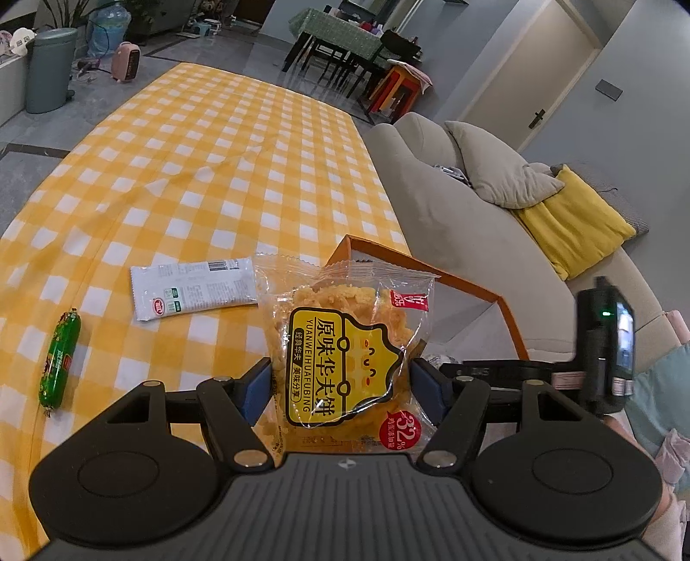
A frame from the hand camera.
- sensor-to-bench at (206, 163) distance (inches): 17
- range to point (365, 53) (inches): 99
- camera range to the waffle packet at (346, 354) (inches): 5
